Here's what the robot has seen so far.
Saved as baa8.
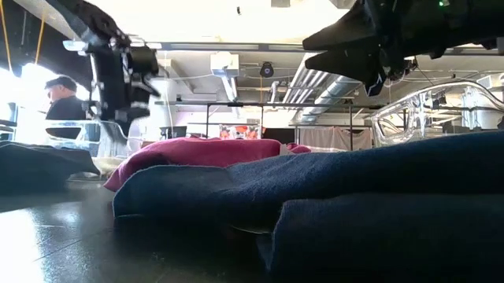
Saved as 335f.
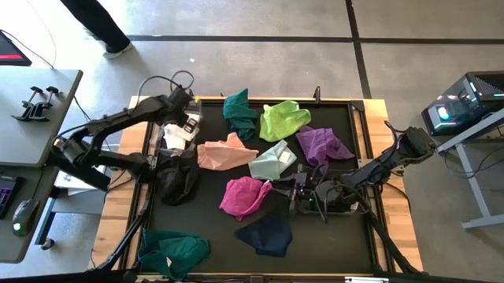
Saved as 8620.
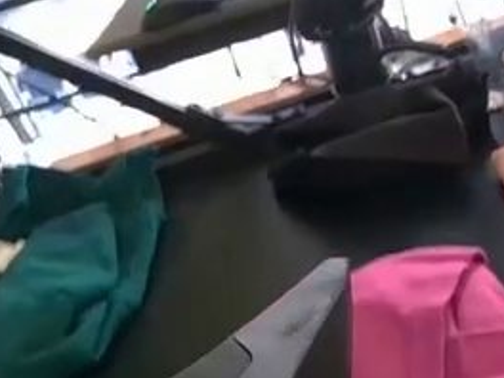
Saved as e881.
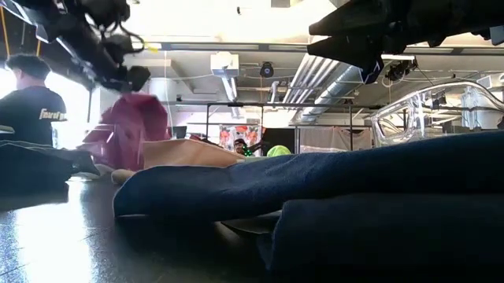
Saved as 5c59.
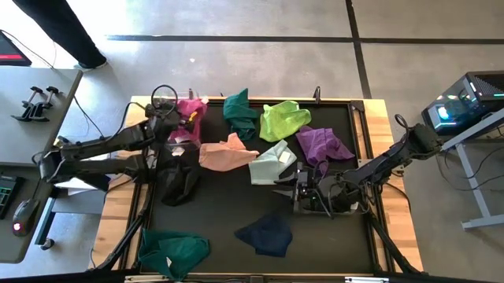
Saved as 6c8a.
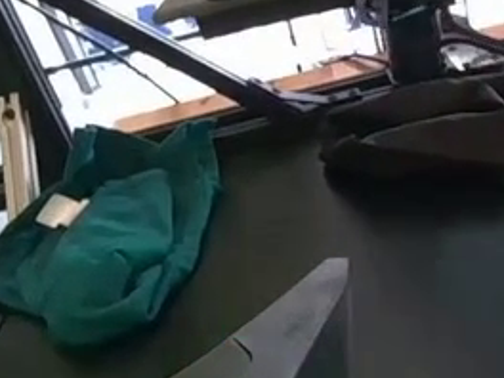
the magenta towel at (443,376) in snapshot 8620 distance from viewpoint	22 cm.
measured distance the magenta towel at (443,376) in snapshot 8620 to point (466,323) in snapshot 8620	3 cm.
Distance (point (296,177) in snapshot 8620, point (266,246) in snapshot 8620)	6 cm.
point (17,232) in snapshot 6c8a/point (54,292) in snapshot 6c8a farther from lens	Point (17,232) in snapshot 6c8a.
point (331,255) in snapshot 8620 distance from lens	41 cm.
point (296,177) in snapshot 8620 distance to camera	47 cm.
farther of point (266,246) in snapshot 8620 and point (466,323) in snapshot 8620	Point (266,246) in snapshot 8620.
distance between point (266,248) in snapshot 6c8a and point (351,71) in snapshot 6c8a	30 cm.
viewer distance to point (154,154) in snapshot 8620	58 cm.
